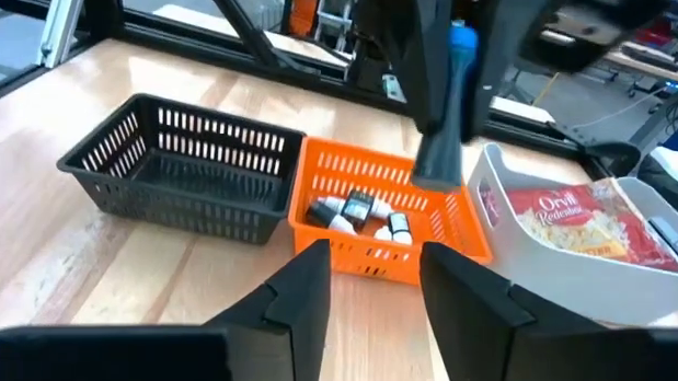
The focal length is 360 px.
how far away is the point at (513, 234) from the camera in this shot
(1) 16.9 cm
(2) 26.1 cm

(2) 26.1 cm

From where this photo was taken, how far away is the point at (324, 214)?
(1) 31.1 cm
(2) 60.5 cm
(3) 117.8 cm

(1) 31.1 cm

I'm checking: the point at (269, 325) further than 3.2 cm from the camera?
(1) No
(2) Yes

(2) Yes

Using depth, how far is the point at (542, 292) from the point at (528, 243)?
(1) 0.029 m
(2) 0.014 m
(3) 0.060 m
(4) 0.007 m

(3) 0.060 m

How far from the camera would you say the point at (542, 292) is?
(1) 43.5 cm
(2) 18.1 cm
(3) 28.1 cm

(3) 28.1 cm

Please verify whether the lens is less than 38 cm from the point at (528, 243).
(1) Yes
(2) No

(1) Yes

